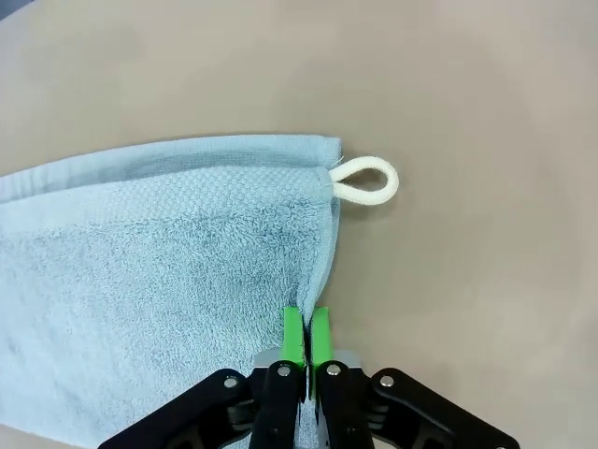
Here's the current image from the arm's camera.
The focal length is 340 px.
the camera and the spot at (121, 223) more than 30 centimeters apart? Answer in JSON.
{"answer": false}

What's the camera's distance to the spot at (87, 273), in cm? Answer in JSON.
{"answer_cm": 14.1}

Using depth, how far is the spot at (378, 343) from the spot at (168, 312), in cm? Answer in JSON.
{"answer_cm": 10.3}

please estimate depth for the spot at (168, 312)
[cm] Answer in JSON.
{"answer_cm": 14.3}

